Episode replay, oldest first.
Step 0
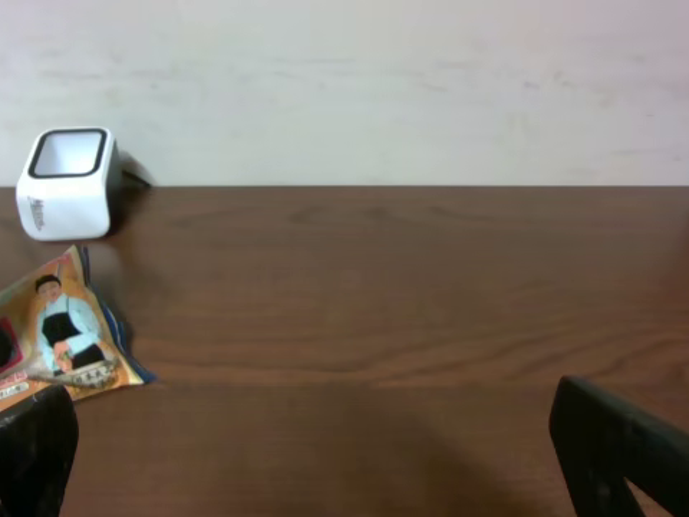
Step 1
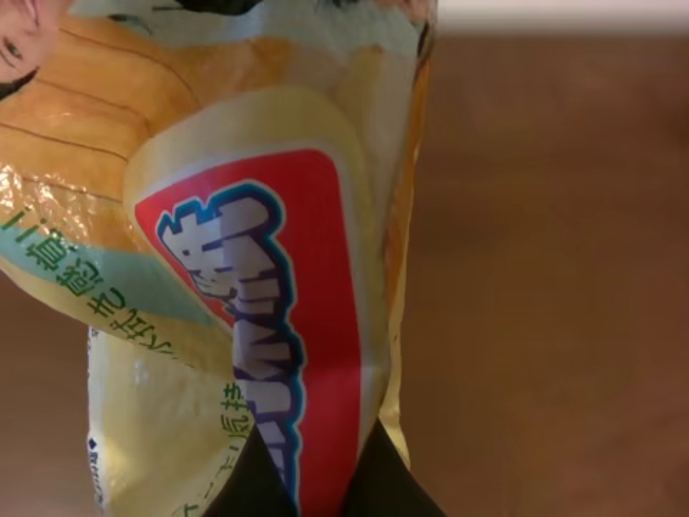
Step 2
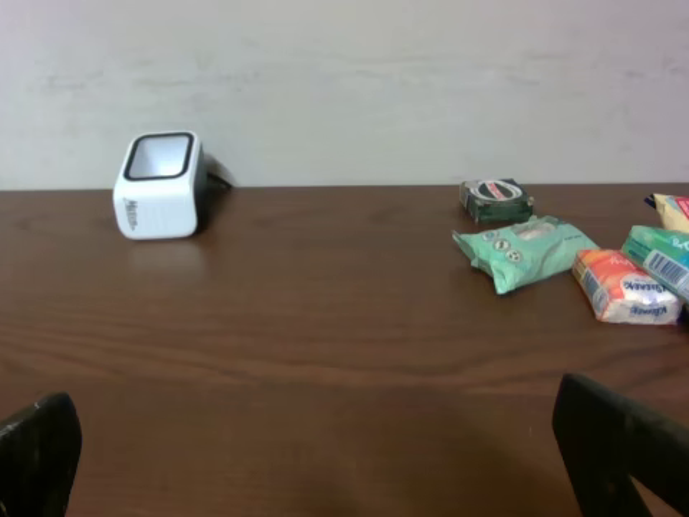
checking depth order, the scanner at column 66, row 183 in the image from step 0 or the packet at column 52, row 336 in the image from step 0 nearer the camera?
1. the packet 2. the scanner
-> 1
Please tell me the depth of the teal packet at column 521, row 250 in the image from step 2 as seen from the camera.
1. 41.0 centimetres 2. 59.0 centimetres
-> 1
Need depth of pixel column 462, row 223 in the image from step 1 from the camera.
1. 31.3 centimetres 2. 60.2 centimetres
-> 1
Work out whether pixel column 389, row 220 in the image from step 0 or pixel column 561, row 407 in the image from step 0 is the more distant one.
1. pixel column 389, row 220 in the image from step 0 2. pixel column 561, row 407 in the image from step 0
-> 1
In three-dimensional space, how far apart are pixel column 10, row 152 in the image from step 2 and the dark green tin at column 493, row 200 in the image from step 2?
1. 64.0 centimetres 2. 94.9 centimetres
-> 1
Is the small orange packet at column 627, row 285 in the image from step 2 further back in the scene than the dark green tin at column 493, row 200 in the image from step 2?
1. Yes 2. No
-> 2
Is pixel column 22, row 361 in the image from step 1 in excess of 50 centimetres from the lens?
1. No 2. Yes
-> 1
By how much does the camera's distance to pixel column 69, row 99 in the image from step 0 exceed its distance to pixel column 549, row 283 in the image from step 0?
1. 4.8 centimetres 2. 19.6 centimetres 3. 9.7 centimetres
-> 3
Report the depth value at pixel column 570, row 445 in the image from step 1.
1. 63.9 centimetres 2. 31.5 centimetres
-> 2
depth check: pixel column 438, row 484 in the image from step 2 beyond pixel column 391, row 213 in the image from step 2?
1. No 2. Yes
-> 1
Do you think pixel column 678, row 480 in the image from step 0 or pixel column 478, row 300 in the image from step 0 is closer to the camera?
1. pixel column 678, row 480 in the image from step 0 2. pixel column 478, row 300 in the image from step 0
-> 1
